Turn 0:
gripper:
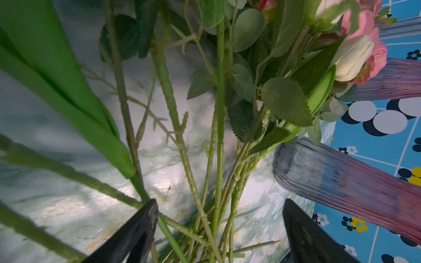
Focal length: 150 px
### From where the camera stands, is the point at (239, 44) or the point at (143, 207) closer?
the point at (143, 207)

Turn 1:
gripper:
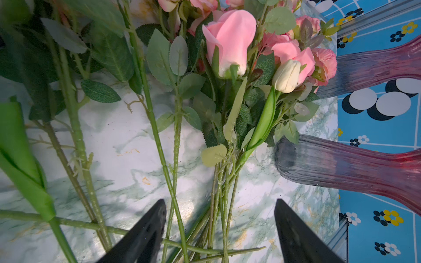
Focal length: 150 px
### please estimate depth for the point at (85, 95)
15.0 cm

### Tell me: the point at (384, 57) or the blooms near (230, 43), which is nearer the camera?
the blooms near (230, 43)

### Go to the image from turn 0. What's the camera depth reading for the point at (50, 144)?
8.9 cm

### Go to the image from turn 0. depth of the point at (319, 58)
10.5 cm

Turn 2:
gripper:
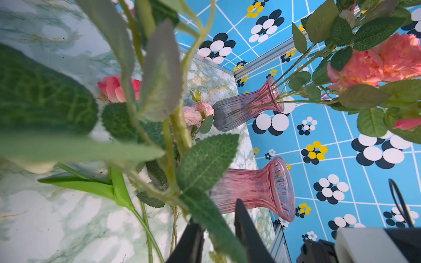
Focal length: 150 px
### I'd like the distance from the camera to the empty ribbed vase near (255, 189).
26.1 cm

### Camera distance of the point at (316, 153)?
61.7 cm

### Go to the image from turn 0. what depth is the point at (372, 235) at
52.1 cm

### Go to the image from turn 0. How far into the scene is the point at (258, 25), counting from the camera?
11.9 cm

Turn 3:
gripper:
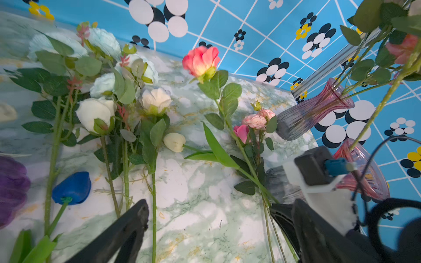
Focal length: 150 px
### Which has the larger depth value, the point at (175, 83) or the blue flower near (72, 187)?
the point at (175, 83)

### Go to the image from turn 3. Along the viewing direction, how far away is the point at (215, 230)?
28.9 cm

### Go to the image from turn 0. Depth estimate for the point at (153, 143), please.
12.9 cm

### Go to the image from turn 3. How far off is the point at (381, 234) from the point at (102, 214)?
86.5 cm

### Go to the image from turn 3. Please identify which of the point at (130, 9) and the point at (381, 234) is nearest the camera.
the point at (130, 9)

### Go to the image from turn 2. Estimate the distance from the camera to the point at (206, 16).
43.5 cm

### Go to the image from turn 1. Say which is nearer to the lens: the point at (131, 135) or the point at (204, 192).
the point at (131, 135)

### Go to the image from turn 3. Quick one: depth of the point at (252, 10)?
43.9 cm

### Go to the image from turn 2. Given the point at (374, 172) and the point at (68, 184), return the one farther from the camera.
the point at (374, 172)

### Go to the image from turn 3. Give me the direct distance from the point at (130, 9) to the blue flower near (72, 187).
39.1 cm

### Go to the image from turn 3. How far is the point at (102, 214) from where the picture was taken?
22.1 cm

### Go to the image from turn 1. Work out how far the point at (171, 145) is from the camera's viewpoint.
20.8 cm

